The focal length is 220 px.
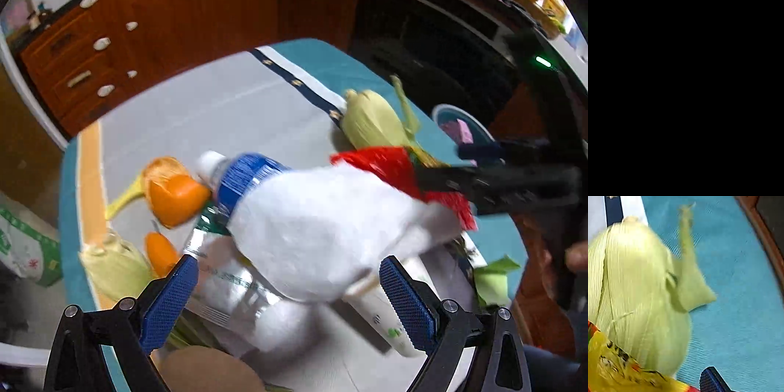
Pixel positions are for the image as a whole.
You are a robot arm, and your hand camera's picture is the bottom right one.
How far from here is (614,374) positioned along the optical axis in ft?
0.377

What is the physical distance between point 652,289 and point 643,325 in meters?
0.027

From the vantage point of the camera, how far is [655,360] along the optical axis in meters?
0.160

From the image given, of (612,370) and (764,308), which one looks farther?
(764,308)

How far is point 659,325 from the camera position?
165mm

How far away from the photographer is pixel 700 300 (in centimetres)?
17.4

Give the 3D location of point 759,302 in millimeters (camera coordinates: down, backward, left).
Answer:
(8, -215, -75)

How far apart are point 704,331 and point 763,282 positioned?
3.42 inches

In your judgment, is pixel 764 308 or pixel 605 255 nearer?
pixel 605 255

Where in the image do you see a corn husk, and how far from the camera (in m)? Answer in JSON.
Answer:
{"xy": [636, 302], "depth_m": 0.159}

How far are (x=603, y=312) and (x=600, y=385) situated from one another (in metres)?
0.056

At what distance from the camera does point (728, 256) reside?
23.4 centimetres

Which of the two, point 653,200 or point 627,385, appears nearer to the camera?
point 627,385

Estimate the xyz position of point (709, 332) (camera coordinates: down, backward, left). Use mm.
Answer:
(33, -195, -21)

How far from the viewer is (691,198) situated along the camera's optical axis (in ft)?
0.886

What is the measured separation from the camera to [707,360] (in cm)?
18.4

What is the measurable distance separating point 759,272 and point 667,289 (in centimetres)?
11.5

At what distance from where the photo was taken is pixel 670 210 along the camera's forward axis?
255mm
